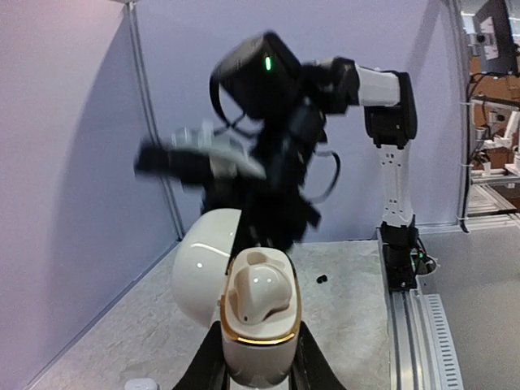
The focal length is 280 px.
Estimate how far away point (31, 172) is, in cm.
50.6
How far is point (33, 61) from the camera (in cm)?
48.6
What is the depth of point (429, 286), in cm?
53.4
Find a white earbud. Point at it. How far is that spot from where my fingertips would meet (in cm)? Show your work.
Where the fingertips would meet: at (258, 334), depth: about 9.3 cm
White earbud: at (264, 292), depth: about 6.7 cm
Forward = object depth - fingertip depth = 6.7 - 9.3 = -2.6 cm
Right of the fingertips: about 0.1 cm
Down from the fingertips: about -2.7 cm
Total distance = sqrt(forward^2 + right^2 + down^2) = sqrt((-2.6)^2 + 0.1^2 + (-2.7)^2) = 3.7 cm
